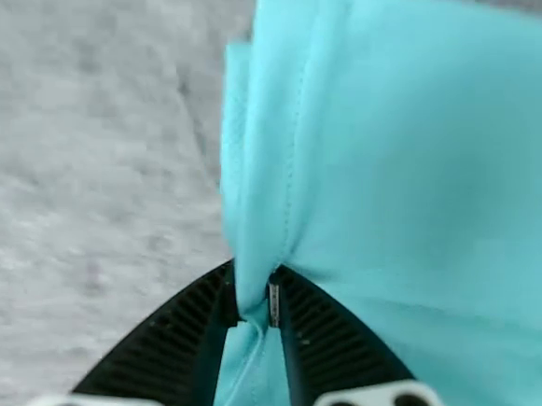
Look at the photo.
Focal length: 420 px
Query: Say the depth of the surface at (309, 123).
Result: Roughly 112 mm from the viewpoint.
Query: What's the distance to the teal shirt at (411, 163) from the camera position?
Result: Estimated at 116 mm.
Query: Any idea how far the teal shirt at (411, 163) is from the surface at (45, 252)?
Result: Around 119 mm.
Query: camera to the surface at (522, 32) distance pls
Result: Looks like 100 mm.
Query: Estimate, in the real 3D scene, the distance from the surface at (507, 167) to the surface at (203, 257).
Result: About 95 mm, straight-line.
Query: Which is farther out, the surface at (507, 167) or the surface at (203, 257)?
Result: The surface at (203, 257) is more distant.
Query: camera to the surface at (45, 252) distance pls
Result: The depth is 141 mm.
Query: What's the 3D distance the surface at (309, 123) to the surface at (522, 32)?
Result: They're about 54 mm apart.
